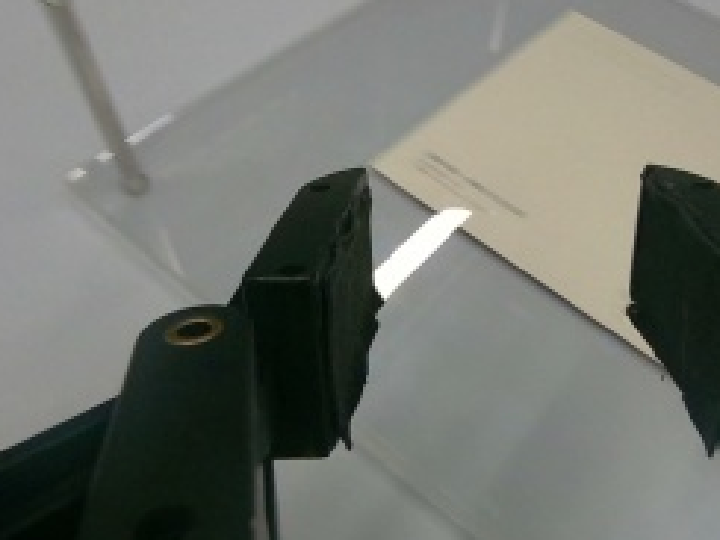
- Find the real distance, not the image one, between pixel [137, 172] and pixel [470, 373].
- Best guess: 12.5 centimetres.
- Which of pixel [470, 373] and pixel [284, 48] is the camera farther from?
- The farther one is pixel [284, 48].
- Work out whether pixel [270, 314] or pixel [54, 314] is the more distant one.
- Pixel [54, 314] is further away.
